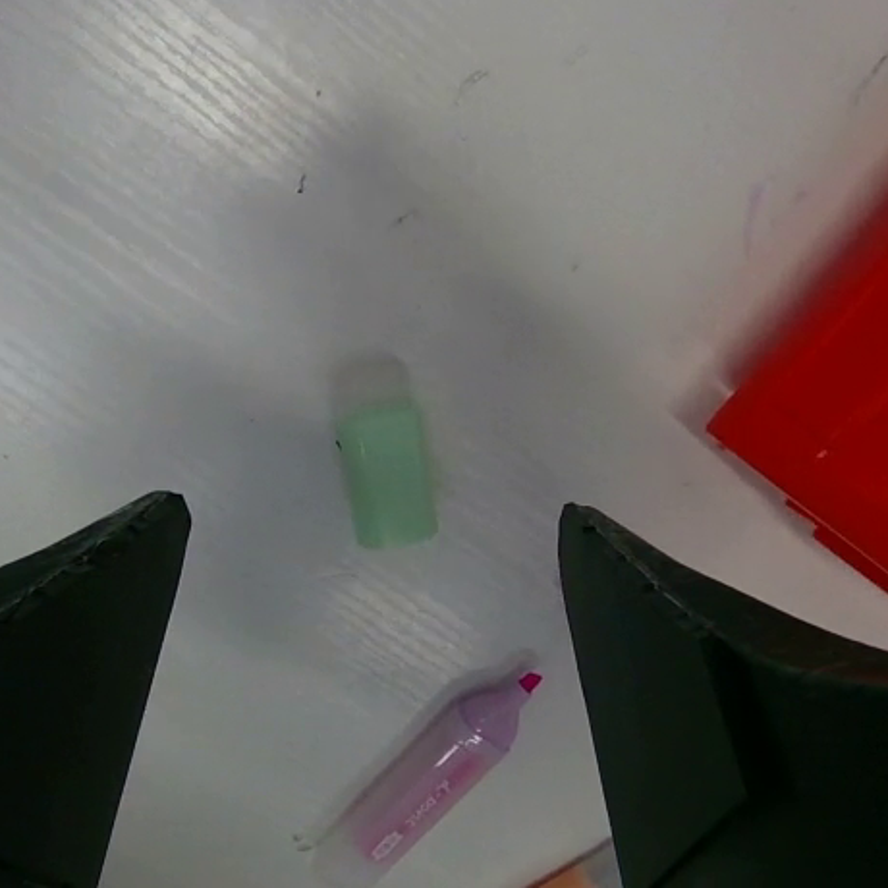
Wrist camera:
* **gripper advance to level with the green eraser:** 0.05 m
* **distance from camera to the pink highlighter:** 0.25 m
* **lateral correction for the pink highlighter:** right
